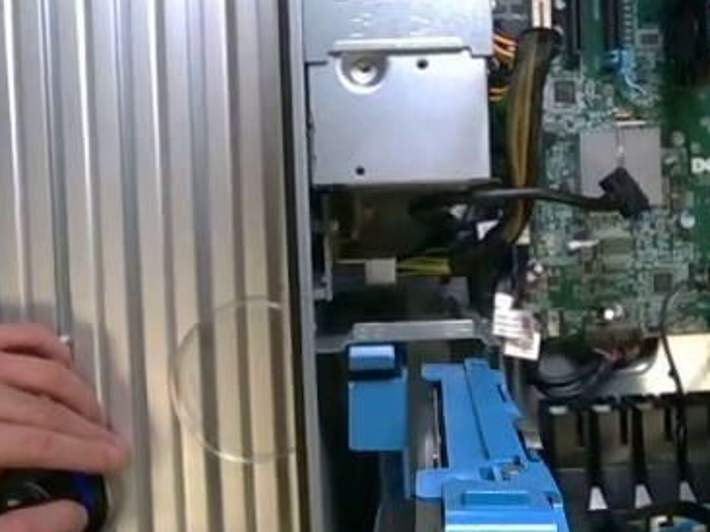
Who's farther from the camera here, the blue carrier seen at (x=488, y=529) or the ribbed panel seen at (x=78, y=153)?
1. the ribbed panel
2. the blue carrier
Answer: 1
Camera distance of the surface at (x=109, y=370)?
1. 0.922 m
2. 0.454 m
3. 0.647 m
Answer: 2
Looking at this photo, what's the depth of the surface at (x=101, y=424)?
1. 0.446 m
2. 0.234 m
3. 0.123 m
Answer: 1
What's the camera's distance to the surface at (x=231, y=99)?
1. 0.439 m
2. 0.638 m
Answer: 1
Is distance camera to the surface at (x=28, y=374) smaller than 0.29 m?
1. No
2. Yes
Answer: 1
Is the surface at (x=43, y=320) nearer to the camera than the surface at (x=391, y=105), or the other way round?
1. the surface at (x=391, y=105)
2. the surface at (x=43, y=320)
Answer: 1
